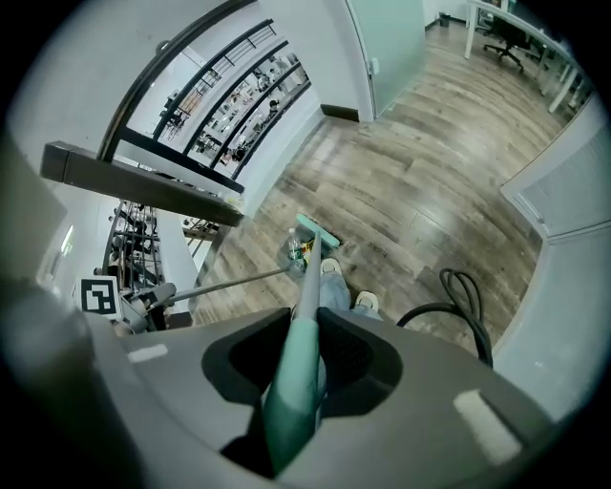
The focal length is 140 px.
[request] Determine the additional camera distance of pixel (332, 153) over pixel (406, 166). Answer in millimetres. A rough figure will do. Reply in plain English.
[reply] From the viewpoint, pixel (332, 153) is farther than pixel (406, 166) by approximately 201 mm.
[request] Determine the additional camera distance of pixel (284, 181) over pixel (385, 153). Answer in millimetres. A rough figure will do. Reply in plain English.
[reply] From the viewpoint, pixel (284, 181) is farther than pixel (385, 153) by approximately 275 mm.
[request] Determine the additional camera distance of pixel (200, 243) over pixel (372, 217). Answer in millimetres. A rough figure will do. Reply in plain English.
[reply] From the viewpoint, pixel (200, 243) is farther than pixel (372, 217) by approximately 2203 mm.
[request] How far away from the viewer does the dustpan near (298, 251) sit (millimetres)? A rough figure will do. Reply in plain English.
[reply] The dustpan near (298, 251) appears at a camera distance of 789 mm.
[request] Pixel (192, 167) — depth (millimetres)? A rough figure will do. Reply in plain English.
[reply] The depth of pixel (192, 167) is 650 mm.
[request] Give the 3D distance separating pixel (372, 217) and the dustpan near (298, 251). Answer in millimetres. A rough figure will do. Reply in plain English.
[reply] From pixel (372, 217) to the dustpan near (298, 251) it is 434 mm.
